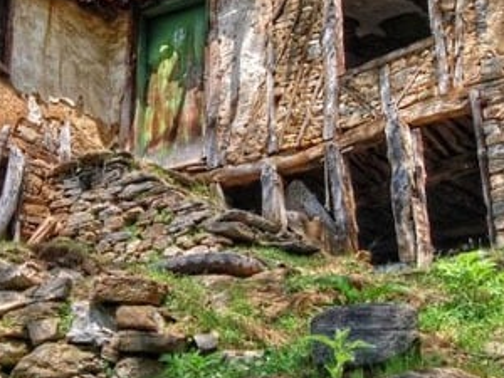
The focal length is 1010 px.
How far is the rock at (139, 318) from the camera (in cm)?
715.6
